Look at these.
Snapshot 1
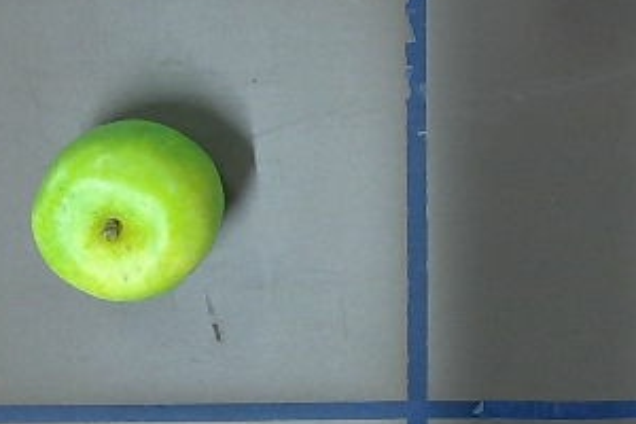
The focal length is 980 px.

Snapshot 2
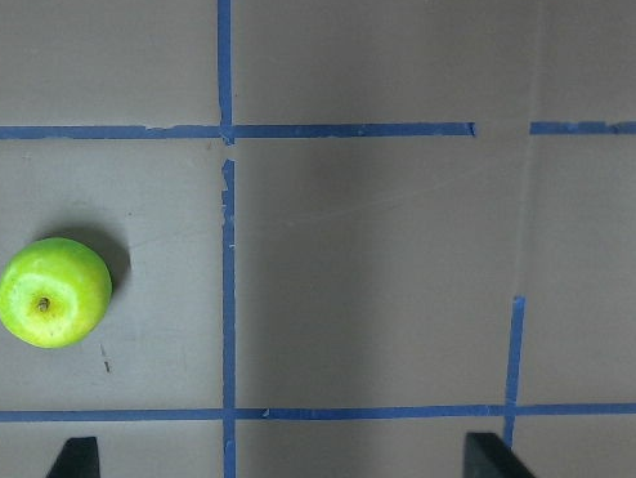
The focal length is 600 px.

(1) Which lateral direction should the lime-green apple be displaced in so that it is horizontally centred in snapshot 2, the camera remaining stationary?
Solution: right
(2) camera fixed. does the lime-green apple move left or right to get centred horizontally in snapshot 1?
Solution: right
